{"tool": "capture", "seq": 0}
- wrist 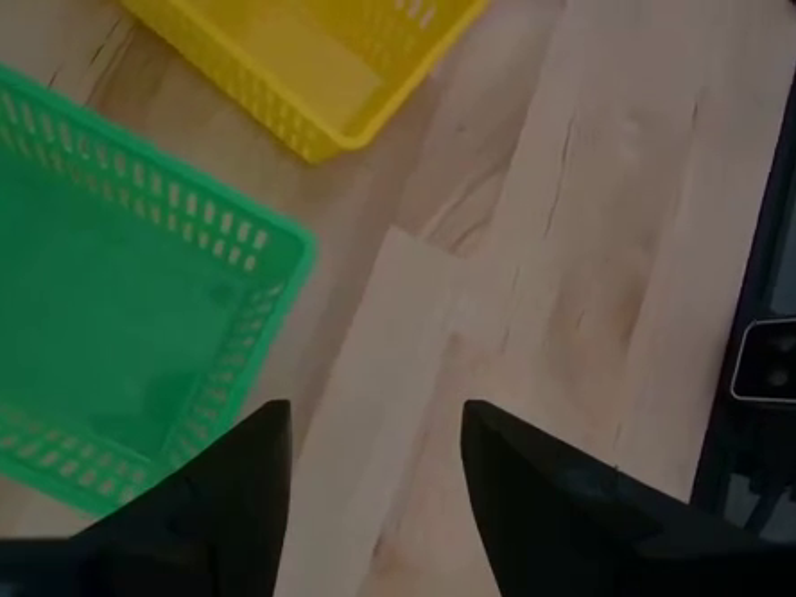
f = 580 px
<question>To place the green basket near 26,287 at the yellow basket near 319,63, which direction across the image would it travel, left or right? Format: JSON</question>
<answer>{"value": "right"}</answer>
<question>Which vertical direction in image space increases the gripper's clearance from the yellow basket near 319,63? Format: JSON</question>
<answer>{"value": "down"}</answer>
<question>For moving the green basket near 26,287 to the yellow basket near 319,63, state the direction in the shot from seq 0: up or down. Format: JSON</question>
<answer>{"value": "up"}</answer>
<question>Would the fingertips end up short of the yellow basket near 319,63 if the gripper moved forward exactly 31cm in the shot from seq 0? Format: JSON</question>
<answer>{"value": false}</answer>
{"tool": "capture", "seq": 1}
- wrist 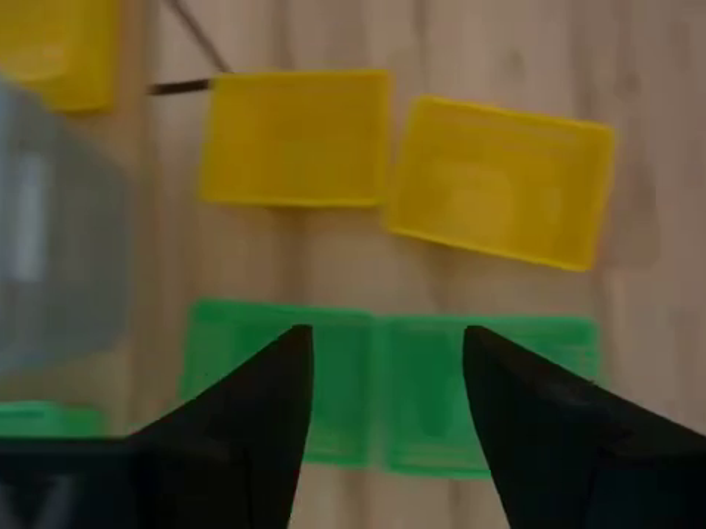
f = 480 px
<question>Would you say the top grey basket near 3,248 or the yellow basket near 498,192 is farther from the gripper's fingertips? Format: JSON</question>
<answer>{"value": "yellow basket"}</answer>
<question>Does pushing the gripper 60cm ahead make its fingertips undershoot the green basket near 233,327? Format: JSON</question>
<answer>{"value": false}</answer>
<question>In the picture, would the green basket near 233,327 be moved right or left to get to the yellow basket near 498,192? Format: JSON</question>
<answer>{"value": "right"}</answer>
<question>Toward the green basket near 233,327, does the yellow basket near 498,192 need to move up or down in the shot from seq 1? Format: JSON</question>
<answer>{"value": "down"}</answer>
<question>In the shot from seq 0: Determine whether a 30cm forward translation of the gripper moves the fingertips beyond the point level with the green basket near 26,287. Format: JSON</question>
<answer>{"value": true}</answer>
